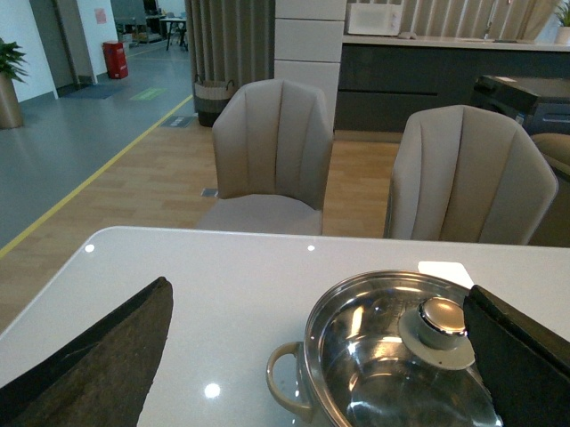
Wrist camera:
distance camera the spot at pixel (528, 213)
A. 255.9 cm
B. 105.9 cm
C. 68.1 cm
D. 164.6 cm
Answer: B.
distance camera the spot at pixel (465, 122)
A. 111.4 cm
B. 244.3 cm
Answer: A.
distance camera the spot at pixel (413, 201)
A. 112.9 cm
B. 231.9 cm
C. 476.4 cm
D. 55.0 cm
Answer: A.
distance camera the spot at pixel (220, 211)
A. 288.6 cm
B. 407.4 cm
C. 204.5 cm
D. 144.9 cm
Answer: D.
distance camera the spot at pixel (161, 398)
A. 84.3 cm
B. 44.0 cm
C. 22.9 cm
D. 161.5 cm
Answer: B.
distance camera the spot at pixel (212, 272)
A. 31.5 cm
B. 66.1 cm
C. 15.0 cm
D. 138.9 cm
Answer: B.
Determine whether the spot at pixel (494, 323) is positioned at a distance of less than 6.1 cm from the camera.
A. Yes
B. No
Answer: B.
